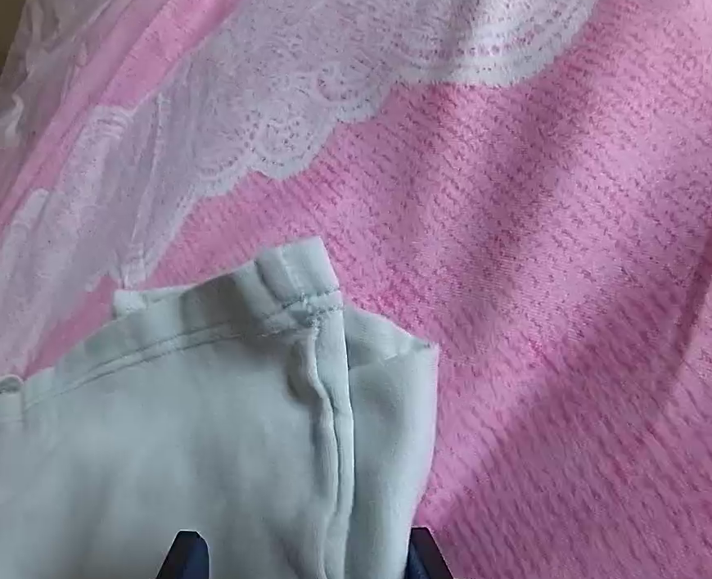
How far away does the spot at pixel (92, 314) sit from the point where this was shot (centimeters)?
20.3 centimeters
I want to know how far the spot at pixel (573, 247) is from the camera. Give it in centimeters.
9.2 centimeters
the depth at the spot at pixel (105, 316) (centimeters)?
19.1 centimeters
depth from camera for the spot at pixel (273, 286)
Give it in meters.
0.125 meters
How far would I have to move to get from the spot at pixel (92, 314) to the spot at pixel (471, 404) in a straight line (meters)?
0.177 meters
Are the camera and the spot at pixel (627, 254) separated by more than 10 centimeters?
no
